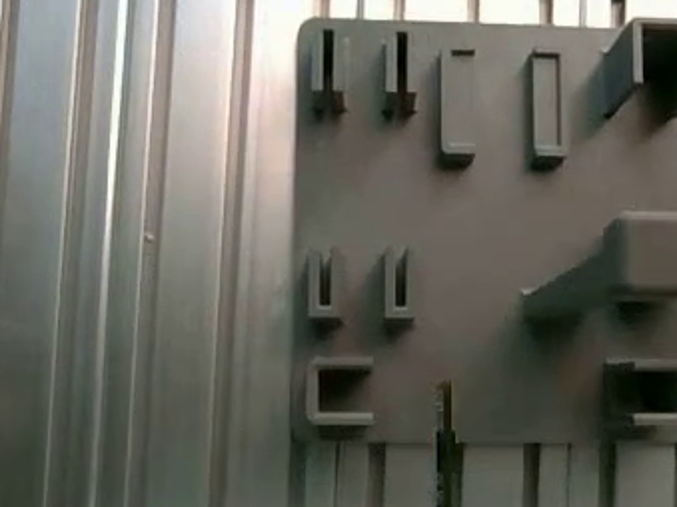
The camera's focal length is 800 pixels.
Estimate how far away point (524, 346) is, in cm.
40.1
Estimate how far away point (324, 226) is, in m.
0.398
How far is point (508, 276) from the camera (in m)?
0.402
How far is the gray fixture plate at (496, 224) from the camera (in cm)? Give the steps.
Actual size ≈ 21.4 cm
Edge pixels: (495, 26), (495, 442)
Size in the image = 442 - 26 = 416 px
Distance from the camera = focal length · actual size / size in the image = 800 · 21.4 / 416 = 41.2 cm
